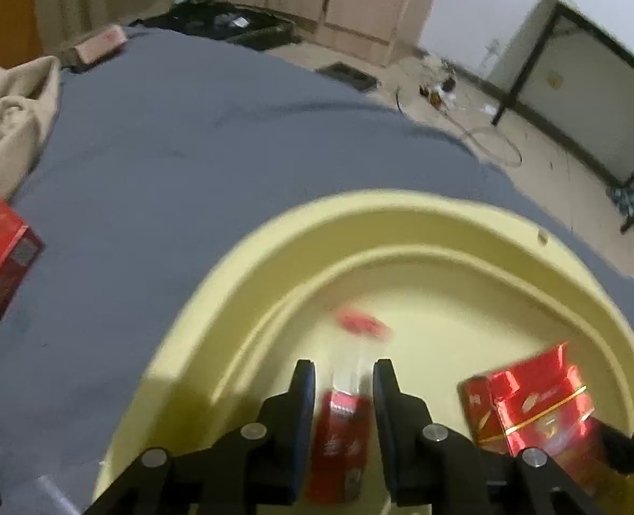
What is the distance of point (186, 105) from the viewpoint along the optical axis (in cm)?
20.5

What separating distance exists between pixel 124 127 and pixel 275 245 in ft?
0.545

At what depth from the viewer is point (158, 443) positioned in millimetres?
76

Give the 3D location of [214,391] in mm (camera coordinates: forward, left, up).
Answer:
(98, 34, -43)

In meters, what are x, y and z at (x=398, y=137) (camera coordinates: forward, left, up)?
(0.218, -0.056, 0.086)

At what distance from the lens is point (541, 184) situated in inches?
43.29

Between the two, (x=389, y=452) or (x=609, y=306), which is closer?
(x=389, y=452)

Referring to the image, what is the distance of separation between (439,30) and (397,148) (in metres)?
1.685

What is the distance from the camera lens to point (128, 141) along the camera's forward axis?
0.181m

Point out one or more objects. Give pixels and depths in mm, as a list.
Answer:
- grey bed (216, 149): 185 mm
- blurred red-capped tube (345, 406): 114 mm

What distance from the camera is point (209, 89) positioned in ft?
0.720

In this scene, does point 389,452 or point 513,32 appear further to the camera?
point 513,32

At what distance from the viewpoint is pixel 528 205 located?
0.207 meters

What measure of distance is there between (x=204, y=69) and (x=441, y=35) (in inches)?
65.70

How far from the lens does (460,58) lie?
138.7cm

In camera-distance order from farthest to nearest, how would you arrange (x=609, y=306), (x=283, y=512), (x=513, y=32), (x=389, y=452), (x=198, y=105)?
1. (x=513, y=32)
2. (x=198, y=105)
3. (x=609, y=306)
4. (x=283, y=512)
5. (x=389, y=452)

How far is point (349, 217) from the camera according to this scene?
129mm

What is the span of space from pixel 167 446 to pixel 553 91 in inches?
77.03
